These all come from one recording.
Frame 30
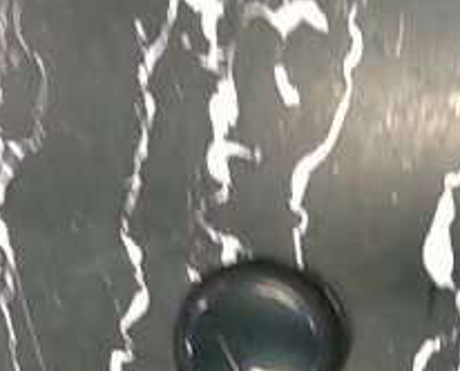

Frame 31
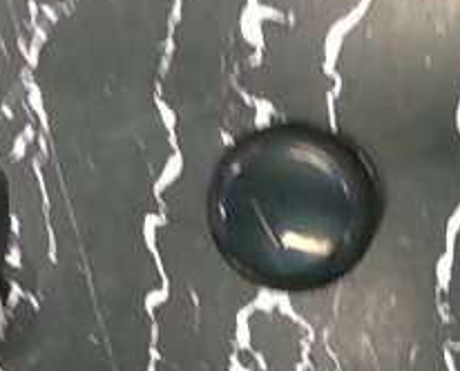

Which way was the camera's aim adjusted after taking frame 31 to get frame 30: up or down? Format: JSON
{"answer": "up"}
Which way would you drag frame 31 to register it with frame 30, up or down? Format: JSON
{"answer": "down"}
